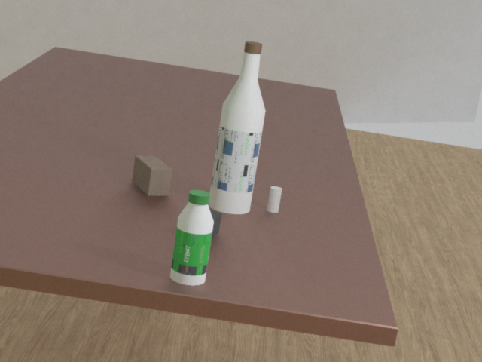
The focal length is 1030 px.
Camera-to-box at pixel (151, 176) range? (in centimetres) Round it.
185
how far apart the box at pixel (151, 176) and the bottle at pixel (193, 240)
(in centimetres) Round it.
42
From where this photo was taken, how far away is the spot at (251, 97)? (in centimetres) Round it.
178
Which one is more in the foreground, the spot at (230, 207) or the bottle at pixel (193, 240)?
bottle at pixel (193, 240)
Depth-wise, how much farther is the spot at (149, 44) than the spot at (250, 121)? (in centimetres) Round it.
364
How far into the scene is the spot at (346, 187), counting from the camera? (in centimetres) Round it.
212
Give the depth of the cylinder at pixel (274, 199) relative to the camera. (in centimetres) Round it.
186
